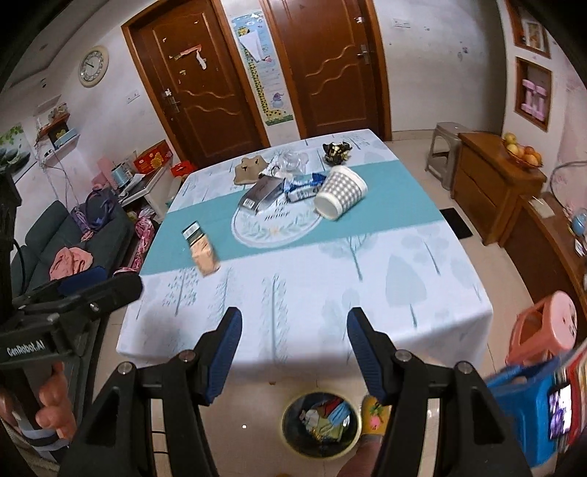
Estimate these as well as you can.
Not the pixel distance, the real one: how far is the floor bin @ column 321, row 426 from the tipped paper cup @ column 341, row 197?
75.2 centimeters.

Which one is less deep in the scene, the tipped paper cup @ column 341, row 197 or the floor bin @ column 321, row 426?
The tipped paper cup.

Need depth of the bench @ column 448, row 130 from the camera.
107.9 centimeters.

Along the viewing direction, how far away is pixel column 147, row 156?
162.4 centimeters.

